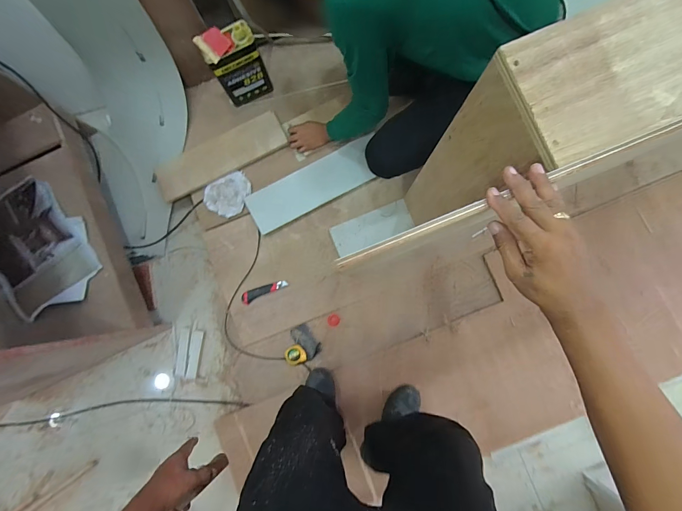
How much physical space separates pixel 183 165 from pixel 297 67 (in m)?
0.58

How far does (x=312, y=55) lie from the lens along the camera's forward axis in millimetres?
1265

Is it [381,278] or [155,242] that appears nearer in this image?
[381,278]

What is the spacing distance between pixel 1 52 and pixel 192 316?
1.03m

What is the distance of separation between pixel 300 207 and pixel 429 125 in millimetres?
506

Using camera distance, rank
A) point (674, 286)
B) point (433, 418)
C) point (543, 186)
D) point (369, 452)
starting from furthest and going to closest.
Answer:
1. point (674, 286)
2. point (369, 452)
3. point (433, 418)
4. point (543, 186)

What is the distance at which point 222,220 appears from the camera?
1190mm

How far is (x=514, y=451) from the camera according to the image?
110.1cm

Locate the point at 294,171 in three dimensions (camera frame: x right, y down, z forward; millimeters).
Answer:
(-171, -312, 1194)

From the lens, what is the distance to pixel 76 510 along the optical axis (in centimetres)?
114.4

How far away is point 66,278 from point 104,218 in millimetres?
222

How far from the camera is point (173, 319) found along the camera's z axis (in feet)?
3.99

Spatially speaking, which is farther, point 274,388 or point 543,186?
point 274,388

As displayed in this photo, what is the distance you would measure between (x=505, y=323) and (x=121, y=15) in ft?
5.21

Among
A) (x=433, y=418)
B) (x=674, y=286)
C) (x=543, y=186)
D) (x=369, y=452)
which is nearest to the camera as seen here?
(x=543, y=186)

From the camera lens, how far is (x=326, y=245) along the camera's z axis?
3.811 ft

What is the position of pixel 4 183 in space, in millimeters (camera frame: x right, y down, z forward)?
(-1256, -270, 1204)

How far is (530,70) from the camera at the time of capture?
0.40 metres

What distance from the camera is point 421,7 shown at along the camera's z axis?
687 mm

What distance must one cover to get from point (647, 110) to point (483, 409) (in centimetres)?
100.5

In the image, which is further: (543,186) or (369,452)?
(369,452)

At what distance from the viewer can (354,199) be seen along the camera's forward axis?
3.852 feet

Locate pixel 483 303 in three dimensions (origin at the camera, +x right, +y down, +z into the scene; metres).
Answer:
(0.516, 0.173, 1.169)
